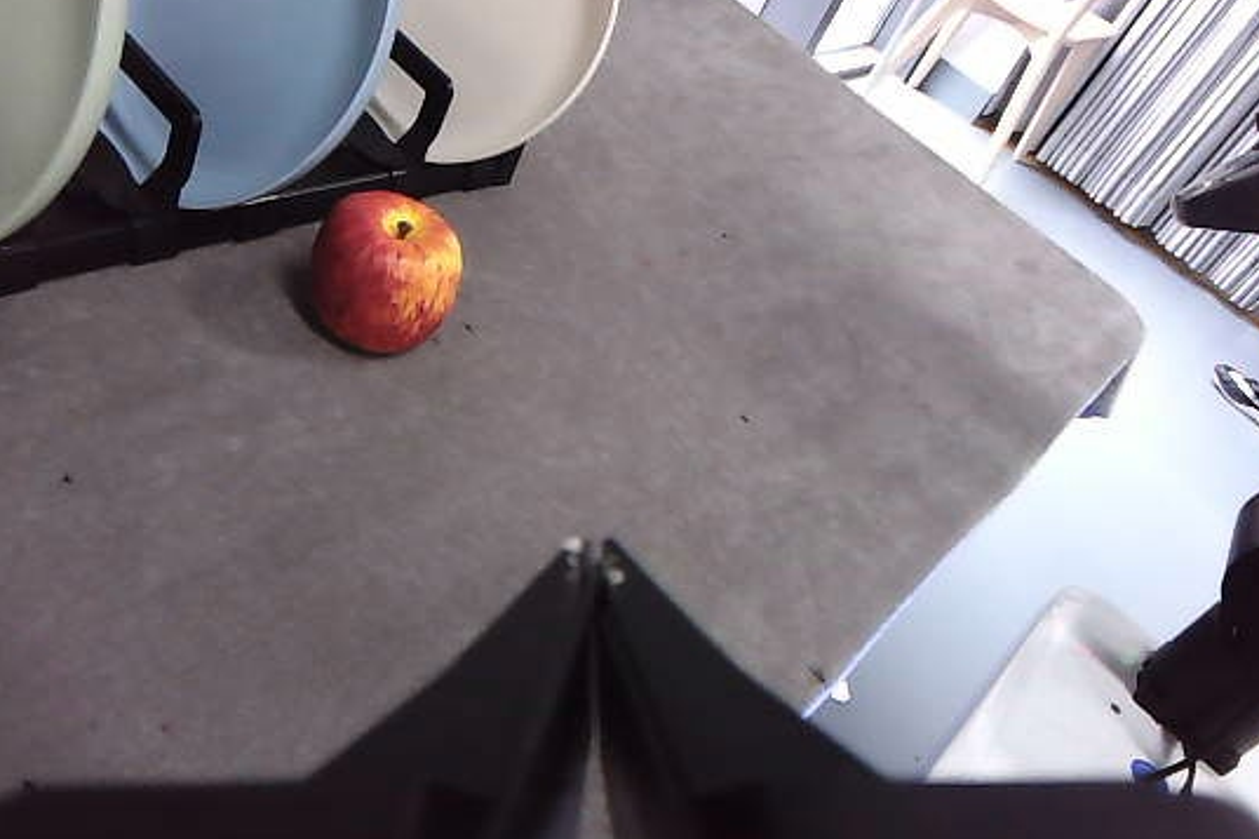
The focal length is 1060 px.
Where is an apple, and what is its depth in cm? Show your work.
Position in the image: (384, 247)
Edges: (387, 193), (387, 353)
Size in the image = 353 − 193 = 160 px
Physical size ≈ 7.5 cm
Depth = focal length × physical size / size in the image = 1060 × 7.5 / 160 = 49.7 cm
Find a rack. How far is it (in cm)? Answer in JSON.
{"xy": [109, 219], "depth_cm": 49.5}
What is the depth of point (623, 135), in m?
0.787
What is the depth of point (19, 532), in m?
0.389
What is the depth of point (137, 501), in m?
0.416
